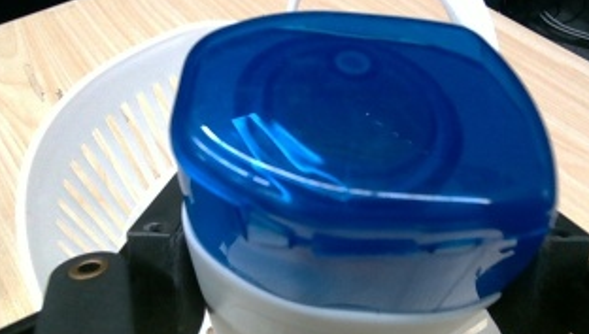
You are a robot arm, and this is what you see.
- the surface at (576, 185) depth (from camera) (mm): 248
- depth of the surface at (138, 142) (mm): 185
- the surface at (127, 129) or the surface at (529, 333) nearer camera: surface at (529, 333)
- the surface at (38, 248) camera range (mm): 118
- lens-to-surface at (559, 238) distance (mm): 68
- Euclidean the surface at (127, 129)–the surface at (559, 238) (mm): 161
